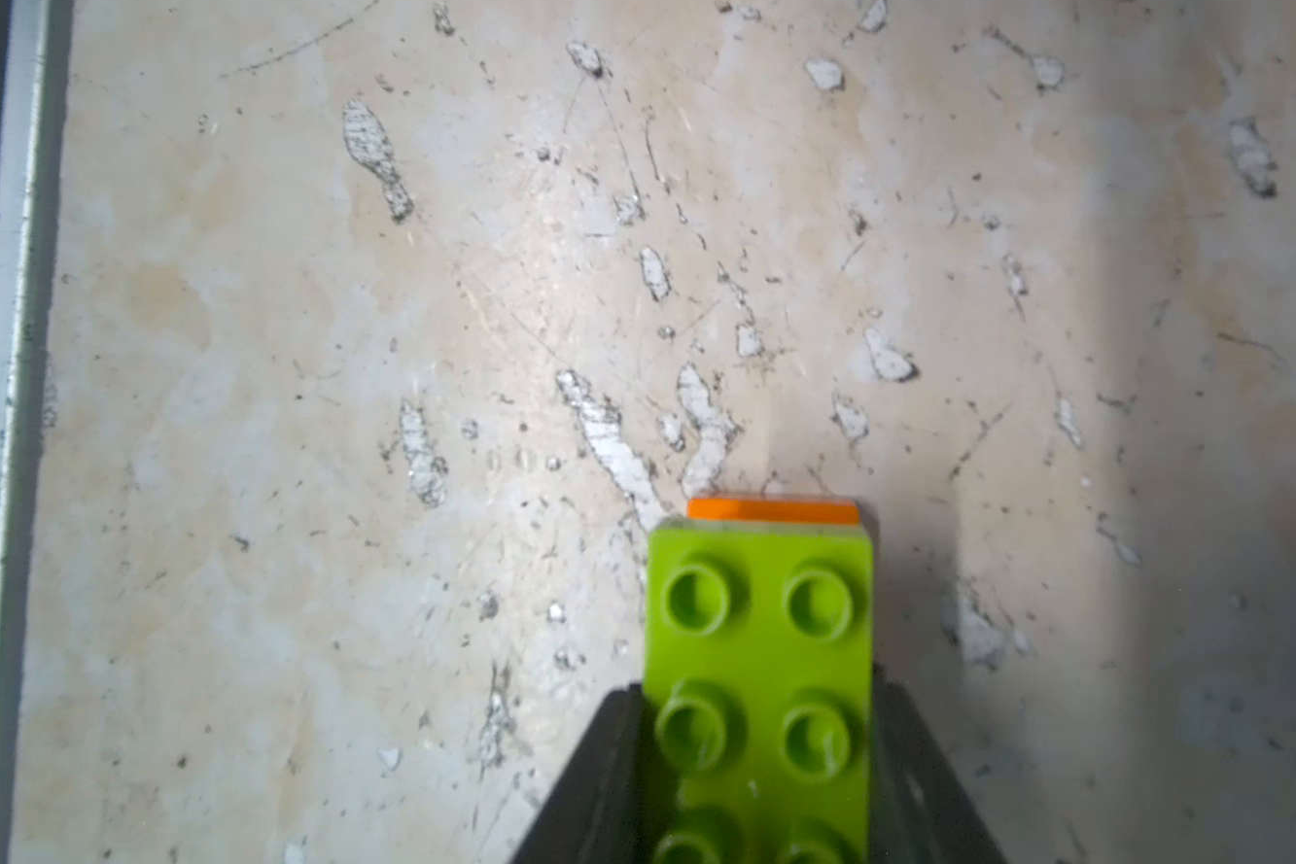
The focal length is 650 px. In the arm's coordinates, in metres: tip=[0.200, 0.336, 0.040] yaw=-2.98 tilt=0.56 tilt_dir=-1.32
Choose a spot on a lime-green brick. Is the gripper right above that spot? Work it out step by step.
Lime-green brick: at (756, 593)
Where the gripper would land: (736, 725)
Offset right in the picture ≈ 0.003 m
Offset up in the picture ≈ 0.021 m
Picture right, in the arm's axes = (cos(yaw), sin(yaw)) = (cos(-2.98), sin(-2.98)) = (-0.987, -0.161)
Picture up, in the arm's axes = (-sin(yaw), cos(yaw)) = (0.161, -0.987)
Move = offset right × picture right + offset up × picture up = 0.003 × (-0.987, -0.161) + 0.021 × (0.161, -0.987) = (0.000, -0.021) m
New position = tip + move = (0.200, 0.336) + (0.000, -0.021) = (0.200, 0.315) m
Length of the move = √(0.000² + (-0.021)²) = 0.021 m
Lined up (within 0.02 m)? 0.021 ≥ 0.02, so no
